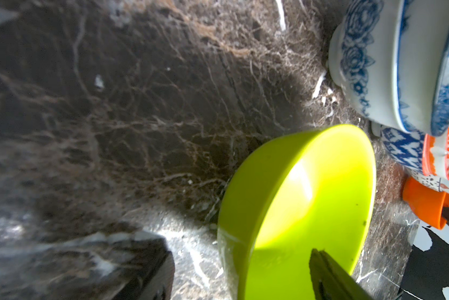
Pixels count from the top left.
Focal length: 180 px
Relative to my fingers, the lime bowl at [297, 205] is on my right.
The remaining forward travel before the fingers are even with the lime bowl is 4.9 centimetres.
